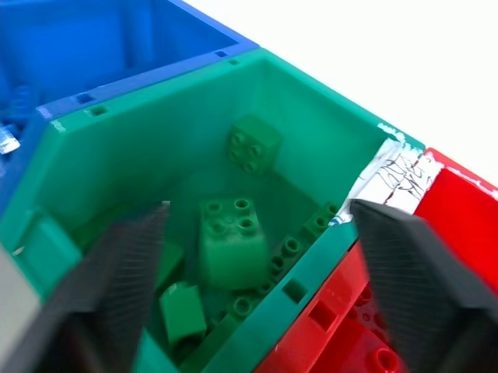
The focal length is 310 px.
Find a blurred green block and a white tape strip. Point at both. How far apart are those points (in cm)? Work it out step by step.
Blurred green block: at (233, 240), depth ≈ 16.0 cm
White tape strip: at (394, 174), depth ≈ 15.3 cm
Offset in the image plane ≈ 8.8 cm
Depth offset = 16.0 − 15.3 = 0.7 cm
Distance = √(offset in the image plane² + depth offset²) = √(8.8² + 0.7²) = 8.8 cm
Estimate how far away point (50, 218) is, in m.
0.132
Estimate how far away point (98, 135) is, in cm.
13.5
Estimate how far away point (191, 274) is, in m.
0.171
